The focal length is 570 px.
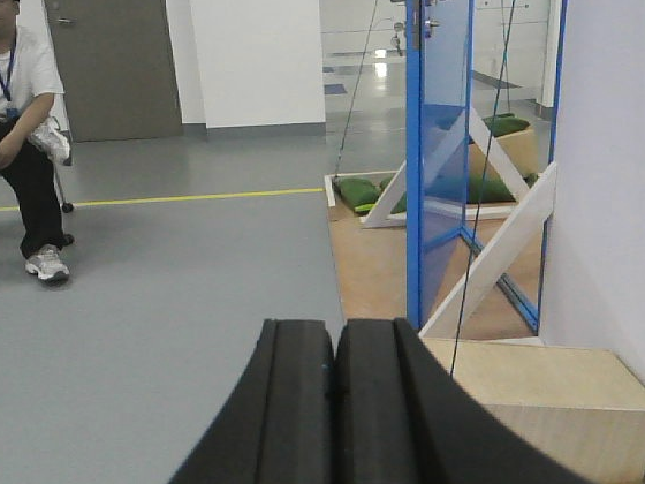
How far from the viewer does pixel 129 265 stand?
2.571 meters

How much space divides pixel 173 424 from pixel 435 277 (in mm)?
1002

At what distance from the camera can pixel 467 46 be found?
2165mm

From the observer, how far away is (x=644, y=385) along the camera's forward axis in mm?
1208

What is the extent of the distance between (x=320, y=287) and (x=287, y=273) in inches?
7.85

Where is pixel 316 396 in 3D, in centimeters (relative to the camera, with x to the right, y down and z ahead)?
(-0.1, 2.4, 9.2)

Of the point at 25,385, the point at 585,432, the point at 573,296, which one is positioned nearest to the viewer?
the point at 585,432

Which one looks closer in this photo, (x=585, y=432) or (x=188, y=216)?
(x=585, y=432)

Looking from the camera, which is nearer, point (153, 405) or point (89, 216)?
point (153, 405)

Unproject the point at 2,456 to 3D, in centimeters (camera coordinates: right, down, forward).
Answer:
(-81.9, 55.0, 152.5)

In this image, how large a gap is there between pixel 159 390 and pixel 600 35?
1.510 meters

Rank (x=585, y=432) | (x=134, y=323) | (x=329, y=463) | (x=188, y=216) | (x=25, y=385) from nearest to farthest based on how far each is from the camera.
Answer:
(x=329, y=463), (x=585, y=432), (x=25, y=385), (x=134, y=323), (x=188, y=216)

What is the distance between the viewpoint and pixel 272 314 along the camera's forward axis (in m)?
2.092

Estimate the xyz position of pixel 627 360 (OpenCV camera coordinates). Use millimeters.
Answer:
(669, 259, 1265)

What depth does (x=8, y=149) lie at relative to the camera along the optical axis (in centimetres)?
225.8

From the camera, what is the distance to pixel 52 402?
67.53 inches

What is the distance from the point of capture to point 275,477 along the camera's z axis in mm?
76

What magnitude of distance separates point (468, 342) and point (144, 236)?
6.615ft

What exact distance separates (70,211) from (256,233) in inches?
47.73

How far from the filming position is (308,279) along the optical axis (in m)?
2.336

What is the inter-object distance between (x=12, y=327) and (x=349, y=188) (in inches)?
67.55

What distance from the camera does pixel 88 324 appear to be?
2120 millimetres
